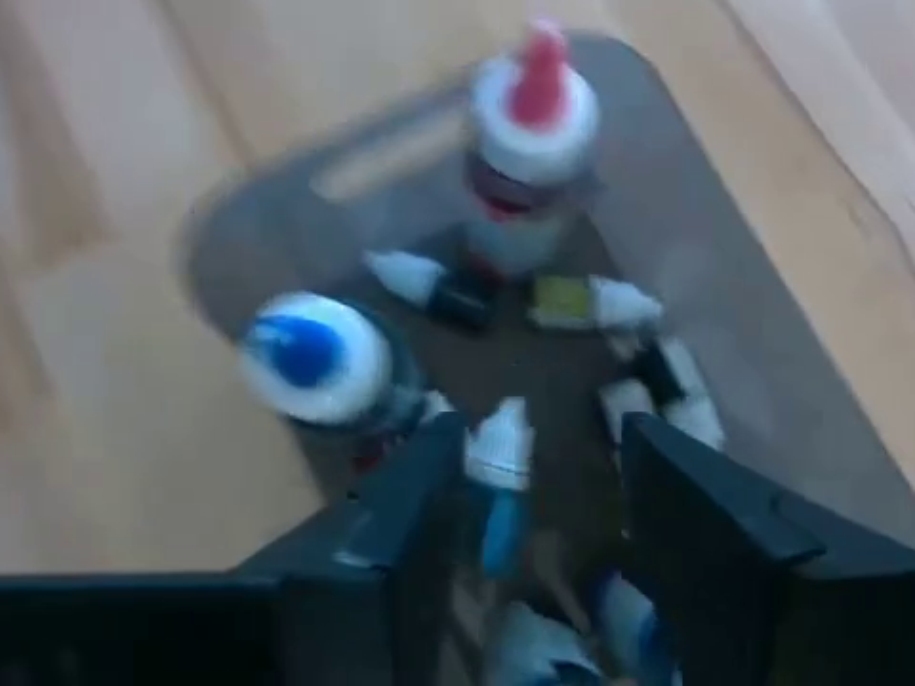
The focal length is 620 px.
Question: How far is the tray @ (757, 363) laterally from where the fingertips are (millimeters)?
Answer: 92 mm to the right

Question: Tell the distance of the fingers tips to the small white-tipped bottle @ (500, 448). (in millimeters)
Answer: Approx. 105 mm

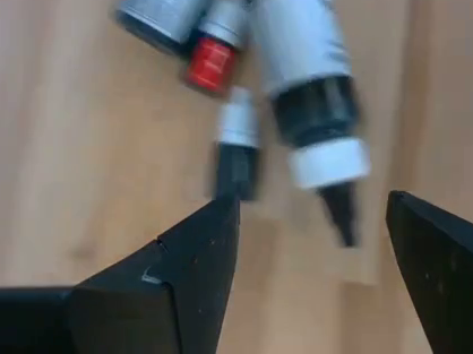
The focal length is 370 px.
Question: How far is the white label @ (306, 71) laterally from where the fingertips are (millimeters)?
Answer: 4 mm to the left

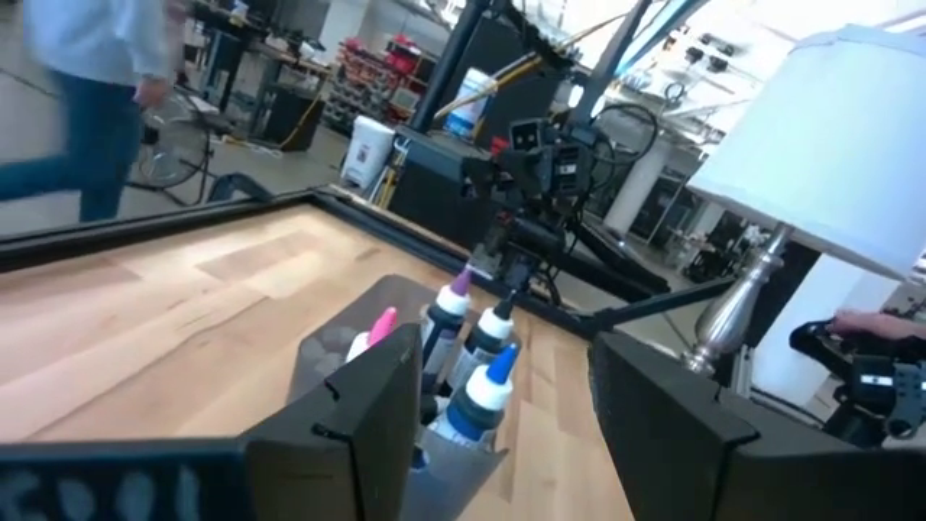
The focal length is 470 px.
Question: How far is the bottles @ (478, 378) laterally from where the fingertips are (millimeters)?
Answer: 4 mm to the left

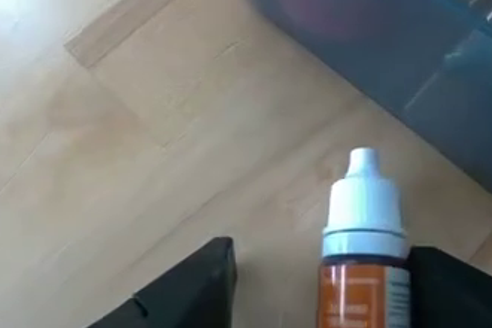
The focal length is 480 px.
Question: How far is the orange bottle @ (363, 306) laterally from where the fingertips are (millimeters)?
Answer: 7 mm to the right

